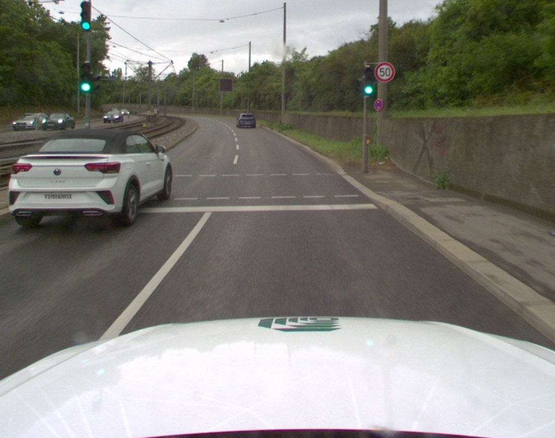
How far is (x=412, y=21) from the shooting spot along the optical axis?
18.8m

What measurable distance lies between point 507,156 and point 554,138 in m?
1.46

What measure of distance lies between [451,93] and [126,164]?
10504mm

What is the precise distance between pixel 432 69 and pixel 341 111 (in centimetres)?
1065

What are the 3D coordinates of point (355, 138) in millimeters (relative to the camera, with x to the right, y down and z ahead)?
(3326, -3371, 20314)

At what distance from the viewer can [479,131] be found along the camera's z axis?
378 inches

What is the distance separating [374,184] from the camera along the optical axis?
1244cm

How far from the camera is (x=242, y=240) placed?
22.4 ft

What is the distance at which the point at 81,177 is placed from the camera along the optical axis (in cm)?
657

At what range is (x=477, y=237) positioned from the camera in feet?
20.6

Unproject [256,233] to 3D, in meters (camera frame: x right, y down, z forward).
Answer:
(-0.29, 0.17, 7.20)

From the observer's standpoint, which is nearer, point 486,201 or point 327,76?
point 486,201

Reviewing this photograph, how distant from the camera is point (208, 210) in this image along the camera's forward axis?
914cm

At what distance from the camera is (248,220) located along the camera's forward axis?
8.16 metres

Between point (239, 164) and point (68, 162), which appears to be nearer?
point (68, 162)

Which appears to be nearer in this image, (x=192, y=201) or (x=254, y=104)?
(x=192, y=201)

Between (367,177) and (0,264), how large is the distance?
382 inches

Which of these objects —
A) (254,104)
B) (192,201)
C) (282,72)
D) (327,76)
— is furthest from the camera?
(254,104)

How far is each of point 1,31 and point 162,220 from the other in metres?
49.1

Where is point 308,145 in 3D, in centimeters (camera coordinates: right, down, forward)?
(161, -372, 2435)

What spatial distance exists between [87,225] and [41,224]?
55 centimetres

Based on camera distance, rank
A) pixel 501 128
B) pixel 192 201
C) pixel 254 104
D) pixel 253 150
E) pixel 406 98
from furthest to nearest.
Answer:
1. pixel 254 104
2. pixel 253 150
3. pixel 406 98
4. pixel 192 201
5. pixel 501 128

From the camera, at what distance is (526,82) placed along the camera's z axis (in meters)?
11.2
